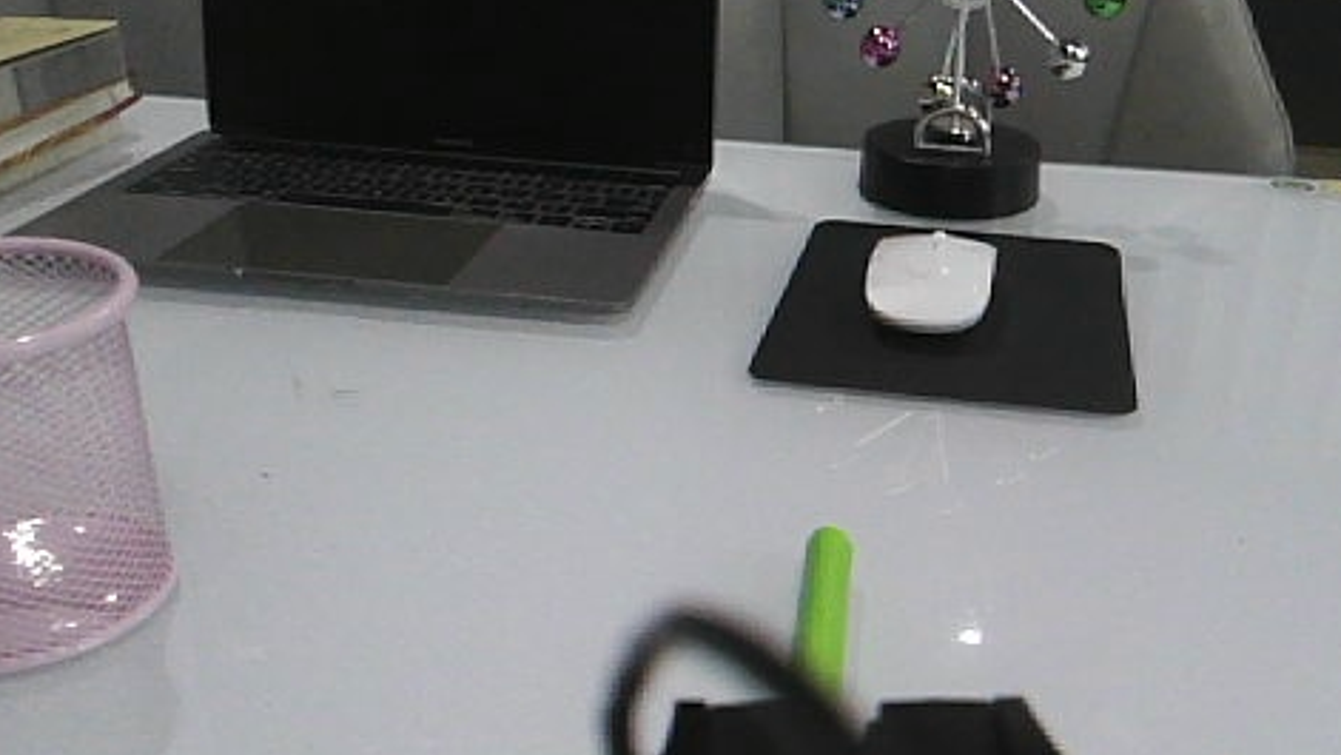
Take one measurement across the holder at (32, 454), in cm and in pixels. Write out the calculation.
Actual span ≈ 12.7 cm
Edge pixels: (51, 240), (51, 665)
Span in the image = 665 − 240 = 425 px
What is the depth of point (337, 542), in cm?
46.8
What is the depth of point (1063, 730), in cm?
39.9
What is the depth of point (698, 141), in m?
0.81
